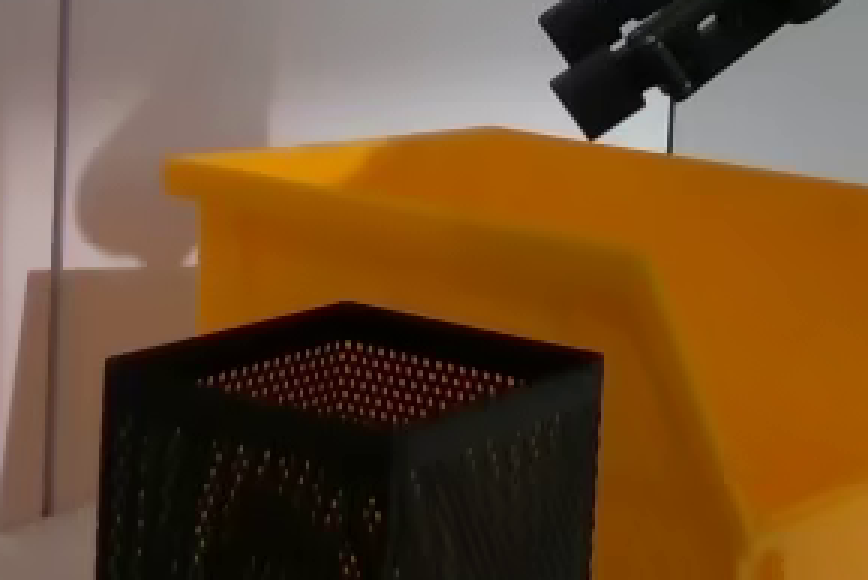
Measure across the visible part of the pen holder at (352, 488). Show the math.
Real size ≈ 9.6 cm
Opposite edges: (101, 527), (590, 553)
Apparent size = √((590 - 101)² + (553 - 527)²) = 490 px
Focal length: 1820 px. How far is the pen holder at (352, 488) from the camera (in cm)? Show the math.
Distance from the camera = focal length × real size / apparent size = 1820 × 9.6 / 490 = 35.7 cm
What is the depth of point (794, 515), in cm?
43.2
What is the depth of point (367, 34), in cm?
70.3
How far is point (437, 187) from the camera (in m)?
0.618
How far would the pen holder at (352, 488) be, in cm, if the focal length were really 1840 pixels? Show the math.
Distance from the camera = focal length × real size / apparent size = 1840 × 9.6 / 490 = 36.0 cm
